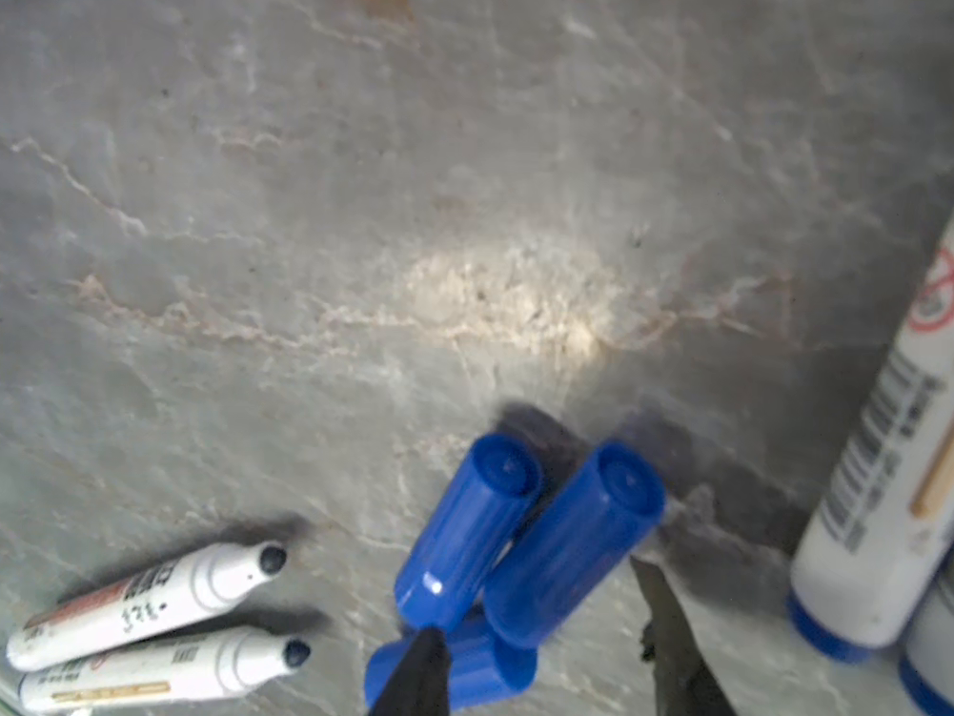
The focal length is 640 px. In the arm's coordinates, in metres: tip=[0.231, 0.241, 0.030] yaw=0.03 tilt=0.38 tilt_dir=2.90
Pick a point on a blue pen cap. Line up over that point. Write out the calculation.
Blue pen cap: at (605, 510)
Spot straight below the gripper: (557, 627)
Offset right in the image ≈ 0.007 m
Offset up in the image ≈ 0.022 m
Image right, in the arm's axes = (cos(yaw), sin(yaw)) = (cos(0.03), sin(0.03)) = (1.000, 0.030)
Image up, in the arm's axes = (-sin(yaw), cos(yaw)) = (-0.030, 1.000)
Move = offset right × image right + offset up × image up = 0.007 × (1.000, 0.030) + 0.022 × (-0.030, 1.000) = (0.006, 0.022) m
New position = tip + move = (0.231, 0.241) + (0.006, 0.022) = (0.237, 0.263) m
Distance to move = √(0.006² + 0.022²) = 0.023 m
Lined up to begin with (within 0.02 m)? 0.023 ≥ 0.02, so no
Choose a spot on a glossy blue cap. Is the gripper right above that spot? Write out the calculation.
Glossy blue cap: at (929, 701)
Spot straight below the gripper: (557, 627)
Offset right in the image ≈ 0.050 m
Offset up in the image ≈ 0.006 m, after correcting for the viewing angle (in raw pixels, the point is below the landing spot)
Image right, in the arm's axes = (cos(yaw), sin(yaw)) = (cos(0.03), sin(0.03)) = (1.000, 0.030)
Image up, in the arm's axes = (-sin(yaw), cos(yaw)) = (-0.030, 1.000)
Move = offset right × image right + offset up × image up = 0.050 × (1.000, 0.030) + 0.006 × (-0.030, 1.000) = (0.050, 0.007) m
New position = tip + move = (0.231, 0.241) + (0.050, 0.007) = (0.281, 0.248) m
Distance to move = √(0.050² + 0.007²) = 0.050 m
Lined up (within 0.02 m)? 0.050 ≥ 0.02, so no
